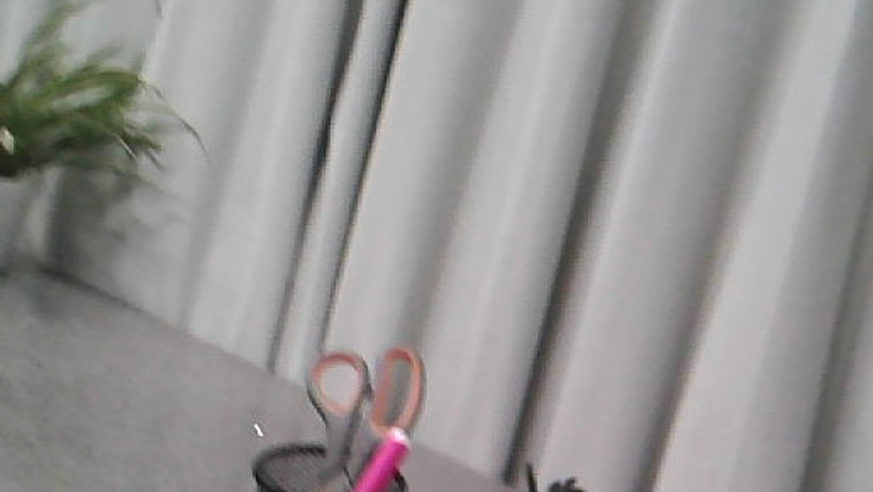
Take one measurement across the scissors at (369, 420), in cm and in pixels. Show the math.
Actual span ≈ 5.9 cm
Edge pixels: (326, 426), (418, 414)
Span in the image = √((418 - 326)² + (426 - 414)²) = 93 px
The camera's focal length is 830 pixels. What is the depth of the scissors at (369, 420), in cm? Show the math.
Distance from the camera = focal length · actual span / span in the image = 830 · 5.9 / 93 = 52.7 cm
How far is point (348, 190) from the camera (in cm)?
92.1
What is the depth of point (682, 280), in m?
0.751
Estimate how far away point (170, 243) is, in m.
1.066
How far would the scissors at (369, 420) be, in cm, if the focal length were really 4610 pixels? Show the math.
Distance from the camera = focal length · actual span / span in the image = 4610 · 5.9 / 93 = 292.5 cm
